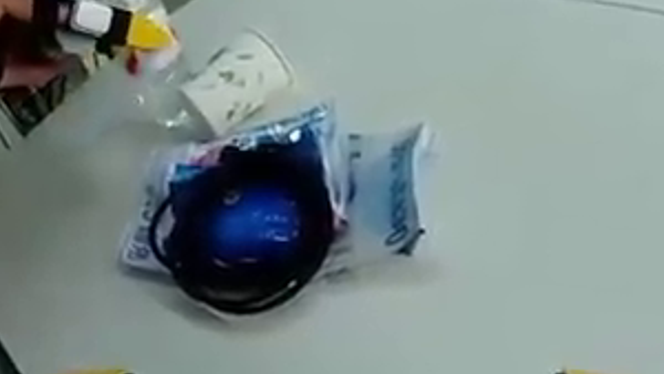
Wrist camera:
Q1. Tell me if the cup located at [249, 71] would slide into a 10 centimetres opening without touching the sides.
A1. Yes.

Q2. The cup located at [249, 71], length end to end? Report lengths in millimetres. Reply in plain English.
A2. Measured along its longest side, the cup located at [249, 71] is about 82 millimetres.

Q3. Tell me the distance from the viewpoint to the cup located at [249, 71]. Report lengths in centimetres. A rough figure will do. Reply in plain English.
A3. The range from the camera to the cup located at [249, 71] is 36 centimetres.

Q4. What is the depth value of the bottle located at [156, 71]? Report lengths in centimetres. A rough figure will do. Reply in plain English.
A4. From the viewpoint of this photo, the bottle located at [156, 71] is 38 centimetres away.

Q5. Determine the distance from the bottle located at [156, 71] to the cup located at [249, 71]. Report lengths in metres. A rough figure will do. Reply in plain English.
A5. The distance of the bottle located at [156, 71] from the cup located at [249, 71] is about 0.09 metres.

